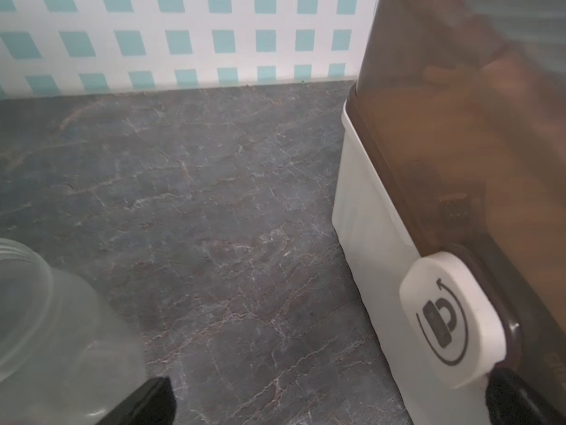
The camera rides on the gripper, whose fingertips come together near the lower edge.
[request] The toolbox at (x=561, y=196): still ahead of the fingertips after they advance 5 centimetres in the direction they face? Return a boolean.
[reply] false
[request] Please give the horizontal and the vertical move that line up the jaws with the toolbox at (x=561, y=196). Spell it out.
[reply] eight centimetres right and five centimetres up
